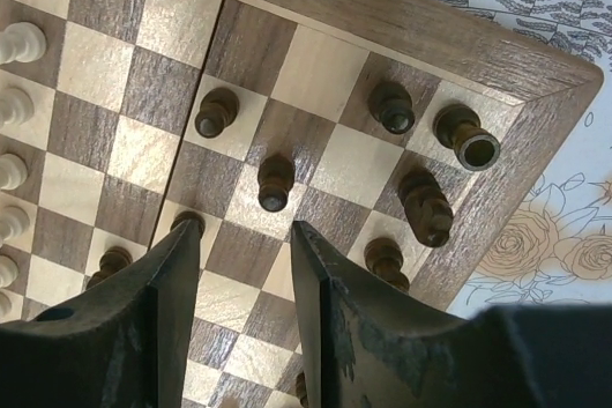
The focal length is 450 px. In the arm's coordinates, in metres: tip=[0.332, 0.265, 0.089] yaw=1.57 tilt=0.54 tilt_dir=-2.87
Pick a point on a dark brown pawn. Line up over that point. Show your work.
Dark brown pawn: at (277, 169)
Spot straight below the gripper: (254, 200)
Gap right in the image ≈ 0.008 m
Gap up in the image ≈ 0.007 m
Image right, in the arm's axes = (cos(yaw), sin(yaw)) = (cos(1.57), sin(1.57)) = (0.001, 1.000)
Image up, in the arm's axes = (-sin(yaw), cos(yaw)) = (-1.000, 0.001)
Move = gap right * image right + gap up * image up = 0.008 * (0.001, 1.000) + 0.007 * (-1.000, 0.001) = (-0.007, 0.008) m
Goal = tip + move = (0.332, 0.265) + (-0.007, 0.008) = (0.325, 0.273) m
Distance to move = sqrt((-0.007)^2 + 0.008^2) = 0.011 m
Already lined up (within 0.02 m)? 0.011 < 0.02, so yes
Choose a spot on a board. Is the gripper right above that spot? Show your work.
Board: at (141, 19)
Spot straight below the gripper: (254, 200)
Gap right in the image ≈ -0.047 m
Gap up in the image ≈ 0.066 m
Image right, in the arm's axes = (cos(yaw), sin(yaw)) = (cos(1.57), sin(1.57)) = (0.001, 1.000)
Image up, in the arm's axes = (-sin(yaw), cos(yaw)) = (-1.000, 0.001)
Move = gap right * image right + gap up * image up = -0.047 * (0.001, 1.000) + 0.066 * (-1.000, 0.001) = (-0.066, -0.047) m
Goal = tip + move = (0.332, 0.265) + (-0.066, -0.047) = (0.266, 0.218) m
Distance to move = sqrt((-0.066)^2 + (-0.047)^2) = 0.081 m
Lined up (within 0.02 m)? 0.081 >= 0.02, so no
